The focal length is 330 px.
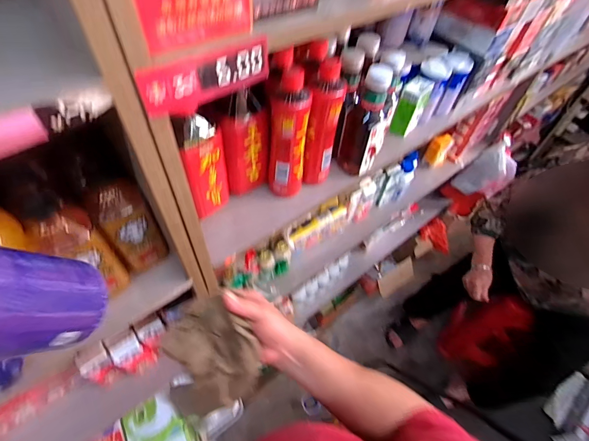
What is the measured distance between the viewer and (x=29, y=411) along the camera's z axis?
2.073 feet

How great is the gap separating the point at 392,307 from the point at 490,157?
2.332 feet

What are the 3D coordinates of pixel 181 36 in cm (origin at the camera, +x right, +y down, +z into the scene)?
(-9.3, -15.1, 26.9)

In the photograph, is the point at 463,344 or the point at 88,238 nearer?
the point at 88,238

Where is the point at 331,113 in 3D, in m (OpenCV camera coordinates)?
(0.058, -0.170, 0.519)

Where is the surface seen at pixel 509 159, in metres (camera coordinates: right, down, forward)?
(0.797, -0.226, 1.215)

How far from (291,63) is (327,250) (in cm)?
59.4

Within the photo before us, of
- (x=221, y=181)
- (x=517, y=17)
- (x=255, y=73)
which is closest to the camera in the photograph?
(x=255, y=73)

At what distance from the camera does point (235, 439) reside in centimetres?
126.2

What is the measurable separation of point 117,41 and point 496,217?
1.113 metres

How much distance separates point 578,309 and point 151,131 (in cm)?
113.8

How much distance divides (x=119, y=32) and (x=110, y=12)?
13mm

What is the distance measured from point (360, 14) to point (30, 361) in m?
0.585

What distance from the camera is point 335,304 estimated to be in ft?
4.708

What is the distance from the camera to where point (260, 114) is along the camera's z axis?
51.4 centimetres

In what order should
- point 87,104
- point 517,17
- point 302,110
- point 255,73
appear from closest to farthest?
point 87,104
point 255,73
point 302,110
point 517,17

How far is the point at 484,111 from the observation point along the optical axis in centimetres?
109.3

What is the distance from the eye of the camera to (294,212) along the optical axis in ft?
2.200

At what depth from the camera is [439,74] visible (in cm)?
71.4

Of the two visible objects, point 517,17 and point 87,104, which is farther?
point 517,17

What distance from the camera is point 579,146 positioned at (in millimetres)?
867

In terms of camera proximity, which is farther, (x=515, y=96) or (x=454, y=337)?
(x=454, y=337)

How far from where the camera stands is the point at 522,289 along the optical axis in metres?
1.003
